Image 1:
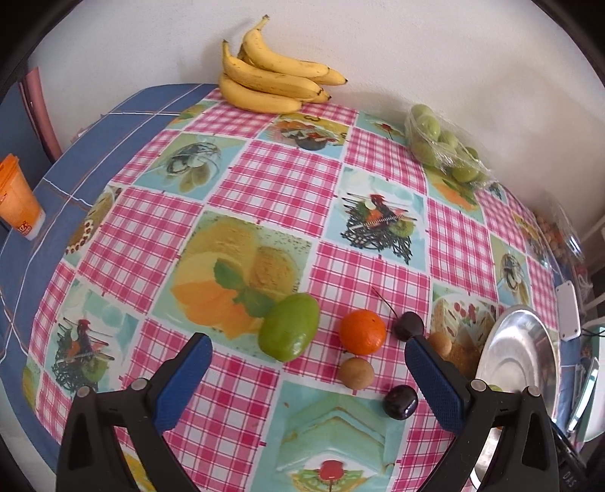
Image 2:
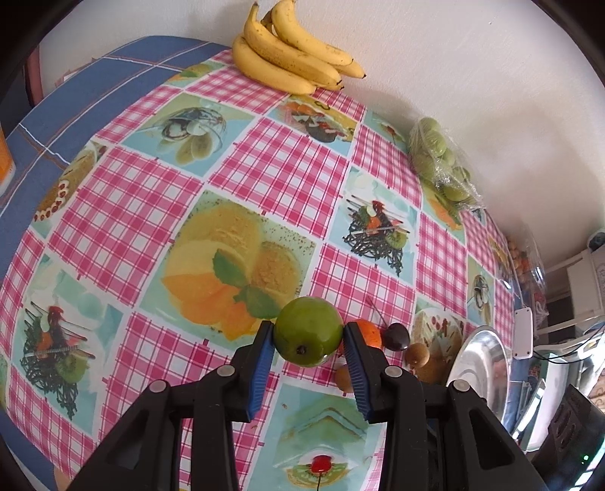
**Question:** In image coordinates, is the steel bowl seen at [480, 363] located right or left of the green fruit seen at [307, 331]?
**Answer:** right

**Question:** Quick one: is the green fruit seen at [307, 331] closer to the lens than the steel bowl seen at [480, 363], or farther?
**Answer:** closer

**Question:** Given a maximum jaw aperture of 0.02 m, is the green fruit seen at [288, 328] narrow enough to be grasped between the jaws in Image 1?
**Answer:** No

